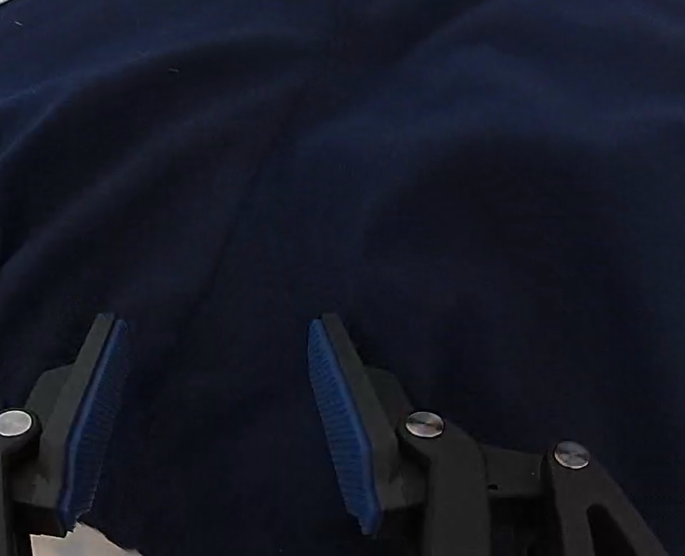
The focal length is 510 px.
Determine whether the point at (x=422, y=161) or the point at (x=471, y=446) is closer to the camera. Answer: the point at (x=471, y=446)
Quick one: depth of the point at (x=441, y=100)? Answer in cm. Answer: 13.9 cm
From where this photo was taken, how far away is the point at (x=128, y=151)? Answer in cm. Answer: 14.4 cm
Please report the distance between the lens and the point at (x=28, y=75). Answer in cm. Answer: 17.1 cm
